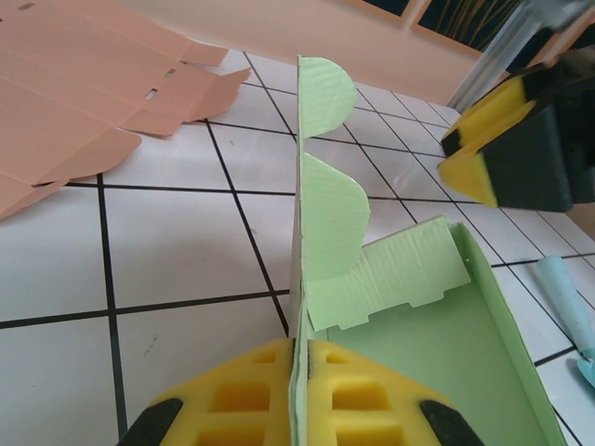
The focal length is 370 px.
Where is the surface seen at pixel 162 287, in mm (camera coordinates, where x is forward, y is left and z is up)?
(220, 80, -38)

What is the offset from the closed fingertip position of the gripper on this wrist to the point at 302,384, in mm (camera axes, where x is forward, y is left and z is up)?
(-25, 0, 4)

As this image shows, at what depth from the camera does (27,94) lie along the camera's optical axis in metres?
0.28

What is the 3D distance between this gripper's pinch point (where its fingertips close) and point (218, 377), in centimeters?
2.8

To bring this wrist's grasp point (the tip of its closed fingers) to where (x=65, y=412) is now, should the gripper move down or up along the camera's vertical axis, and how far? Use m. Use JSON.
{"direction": "down", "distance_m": 0.048}

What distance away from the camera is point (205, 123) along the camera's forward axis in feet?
1.19

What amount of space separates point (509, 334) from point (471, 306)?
0.02 m

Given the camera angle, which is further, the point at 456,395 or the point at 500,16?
the point at 500,16

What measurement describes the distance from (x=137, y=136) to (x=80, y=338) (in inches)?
6.63

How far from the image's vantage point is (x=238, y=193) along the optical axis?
0.31m

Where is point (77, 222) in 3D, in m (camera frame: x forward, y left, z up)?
(0.227, 0.136, 0.002)

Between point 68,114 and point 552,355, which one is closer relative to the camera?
point 68,114

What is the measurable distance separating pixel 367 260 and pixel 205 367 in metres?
0.10

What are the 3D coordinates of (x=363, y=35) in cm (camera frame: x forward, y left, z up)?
(62.5, -11.5, 32.4)

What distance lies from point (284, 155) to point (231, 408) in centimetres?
32.5

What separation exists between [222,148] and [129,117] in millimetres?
83

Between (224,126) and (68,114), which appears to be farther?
(224,126)

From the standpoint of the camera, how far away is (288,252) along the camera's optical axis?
0.28 m

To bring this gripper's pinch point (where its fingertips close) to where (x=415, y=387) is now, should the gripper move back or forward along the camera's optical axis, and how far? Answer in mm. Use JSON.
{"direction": "back", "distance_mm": 26}

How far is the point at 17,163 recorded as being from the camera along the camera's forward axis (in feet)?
0.76

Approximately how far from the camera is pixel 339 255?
0.19 metres

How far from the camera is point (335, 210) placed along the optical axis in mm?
175

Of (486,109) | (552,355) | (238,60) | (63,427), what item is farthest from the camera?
(238,60)

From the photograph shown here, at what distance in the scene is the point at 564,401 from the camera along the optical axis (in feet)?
0.96

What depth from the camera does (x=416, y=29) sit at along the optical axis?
65.5cm

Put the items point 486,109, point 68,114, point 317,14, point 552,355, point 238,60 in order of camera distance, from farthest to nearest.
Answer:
point 317,14 → point 238,60 → point 552,355 → point 68,114 → point 486,109

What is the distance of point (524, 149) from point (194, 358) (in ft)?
0.67
